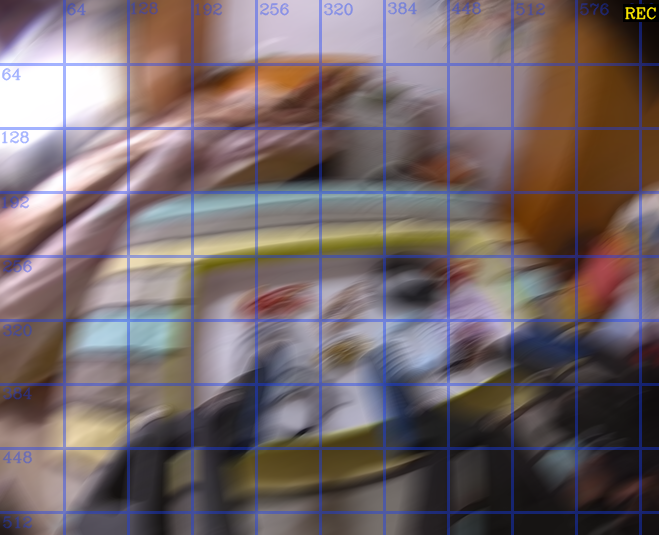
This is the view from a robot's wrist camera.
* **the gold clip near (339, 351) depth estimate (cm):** 16.9
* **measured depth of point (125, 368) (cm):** 14.7
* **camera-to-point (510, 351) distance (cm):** 11.9
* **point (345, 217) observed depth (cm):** 31.3
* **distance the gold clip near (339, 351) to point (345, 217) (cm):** 19.6
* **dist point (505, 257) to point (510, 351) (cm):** 23.9
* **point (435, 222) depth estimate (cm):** 33.0
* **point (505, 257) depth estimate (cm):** 29.2
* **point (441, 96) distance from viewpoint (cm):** 107.6
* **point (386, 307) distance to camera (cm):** 21.5
